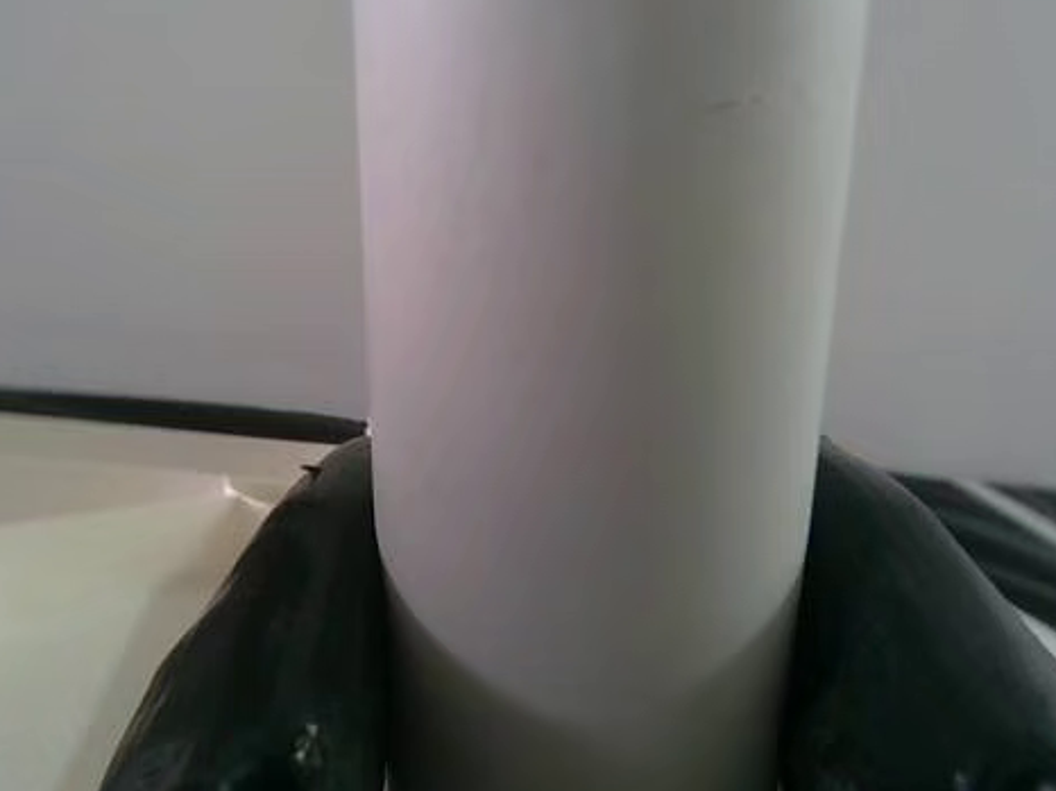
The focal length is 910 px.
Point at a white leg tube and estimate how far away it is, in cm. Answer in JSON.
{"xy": [610, 41], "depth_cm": 5.4}
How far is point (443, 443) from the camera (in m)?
0.062
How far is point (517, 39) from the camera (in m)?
0.055
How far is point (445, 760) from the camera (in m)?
0.068
